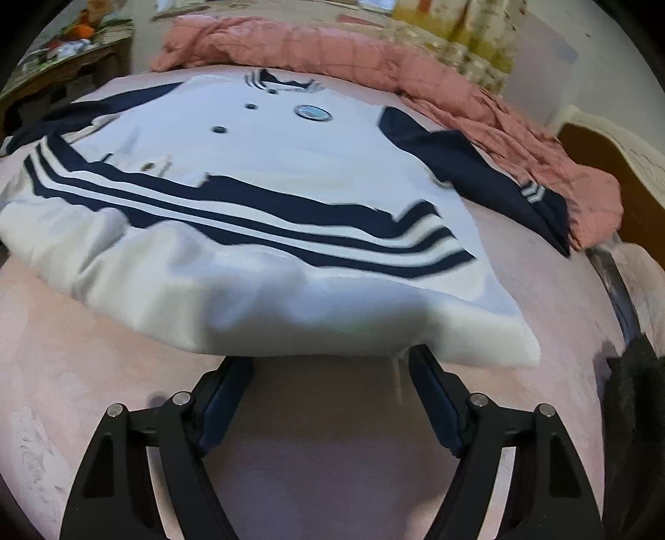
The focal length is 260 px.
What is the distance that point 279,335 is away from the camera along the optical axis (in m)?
0.09

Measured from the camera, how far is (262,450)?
8.6 centimetres

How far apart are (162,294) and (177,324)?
0.01m

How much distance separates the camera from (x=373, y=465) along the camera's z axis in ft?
0.30

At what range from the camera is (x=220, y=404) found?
71 millimetres

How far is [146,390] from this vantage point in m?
0.08

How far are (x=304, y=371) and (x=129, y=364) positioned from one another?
3.40 inches

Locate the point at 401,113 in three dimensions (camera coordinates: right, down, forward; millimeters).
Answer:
(136, -329, 411)

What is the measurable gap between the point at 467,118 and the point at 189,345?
2.570 ft

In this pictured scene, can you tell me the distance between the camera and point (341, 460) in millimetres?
91

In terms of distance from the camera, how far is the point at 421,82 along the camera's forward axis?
565mm

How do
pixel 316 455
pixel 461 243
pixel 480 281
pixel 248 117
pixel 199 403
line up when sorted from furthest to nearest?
pixel 248 117 > pixel 461 243 > pixel 480 281 > pixel 316 455 > pixel 199 403

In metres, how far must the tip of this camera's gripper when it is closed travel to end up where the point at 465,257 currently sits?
0.11

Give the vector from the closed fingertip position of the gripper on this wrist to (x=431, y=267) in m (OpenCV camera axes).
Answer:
(0.061, -0.045, 0.022)

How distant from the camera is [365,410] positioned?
0.11m

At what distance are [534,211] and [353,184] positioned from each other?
1.297 ft

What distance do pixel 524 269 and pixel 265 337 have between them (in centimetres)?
28.5

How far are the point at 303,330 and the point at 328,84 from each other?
2.318 feet

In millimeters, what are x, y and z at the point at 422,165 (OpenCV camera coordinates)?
(123, -158, 310)

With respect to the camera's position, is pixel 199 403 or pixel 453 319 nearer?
pixel 199 403

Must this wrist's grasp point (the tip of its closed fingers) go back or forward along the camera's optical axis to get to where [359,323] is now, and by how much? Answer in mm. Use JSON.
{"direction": "back", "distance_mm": 35}

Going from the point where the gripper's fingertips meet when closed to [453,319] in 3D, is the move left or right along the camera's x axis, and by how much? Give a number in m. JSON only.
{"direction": "right", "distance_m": 0.053}

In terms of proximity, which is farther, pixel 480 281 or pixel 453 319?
pixel 480 281

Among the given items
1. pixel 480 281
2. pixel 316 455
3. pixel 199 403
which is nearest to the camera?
pixel 199 403

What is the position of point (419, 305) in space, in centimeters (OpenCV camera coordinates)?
(3.6, 1.0, 10.1)

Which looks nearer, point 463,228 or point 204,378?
point 204,378

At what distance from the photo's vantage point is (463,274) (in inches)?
5.92
